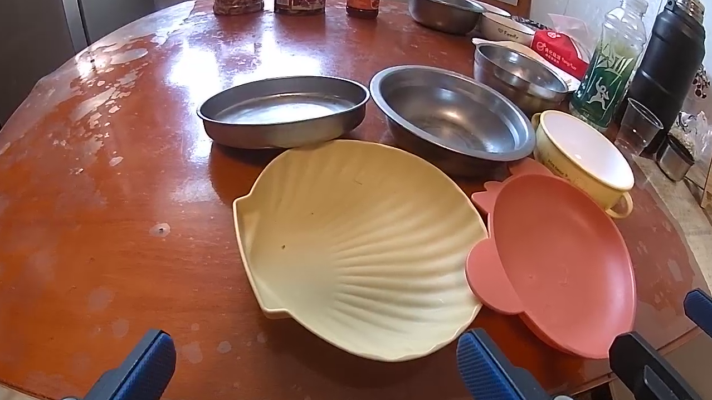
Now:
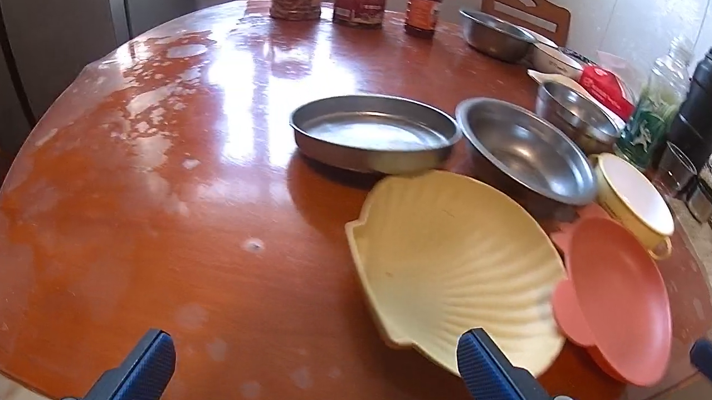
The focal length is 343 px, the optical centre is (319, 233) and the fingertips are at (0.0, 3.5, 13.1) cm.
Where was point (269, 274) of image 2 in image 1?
[170, 256]
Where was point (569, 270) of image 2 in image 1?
[491, 230]
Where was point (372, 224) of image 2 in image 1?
[265, 198]
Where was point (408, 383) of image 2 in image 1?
[307, 359]
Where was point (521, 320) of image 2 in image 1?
[433, 287]
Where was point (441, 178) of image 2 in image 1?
[345, 147]
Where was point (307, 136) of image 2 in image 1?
[211, 122]
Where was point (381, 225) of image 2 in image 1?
[276, 198]
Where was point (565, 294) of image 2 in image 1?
[484, 256]
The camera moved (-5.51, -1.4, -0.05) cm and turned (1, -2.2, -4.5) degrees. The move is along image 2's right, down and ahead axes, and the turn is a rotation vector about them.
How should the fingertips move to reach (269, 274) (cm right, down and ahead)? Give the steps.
Match in image 1: (170, 256)
Lens distortion: too large to triangulate
Depth by eye ≈ 20.0 cm
Right of the camera = (x - centre x) * depth / focal length = (269 - 319) * 20.0 / 343 = -2.9 cm
Down from the camera = (y - centre y) * depth / focal length = (274 - 233) * 20.0 / 343 = 2.4 cm
From the fingertips = (right, down, depth) - fingertips = (-2.9, 2.4, 20.0) - (0.0, 3.5, 13.1) = (-2.9, -1.1, 6.9) cm
Would the fingertips close on that exact spot? no
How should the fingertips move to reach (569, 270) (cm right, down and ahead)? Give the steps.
Match in image 1: (491, 230)
Lens distortion: too large to triangulate
Depth by eye ≈ 17.8 cm
Right of the camera ≈ 16.3 cm
Down from the camera ≈ 2.4 cm
From the fingertips = (right, down, depth) - fingertips = (16.3, 2.4, 17.8) - (0.0, 3.5, 13.1) = (16.3, -1.1, 4.7) cm
Would the fingertips close on that exact spot? no
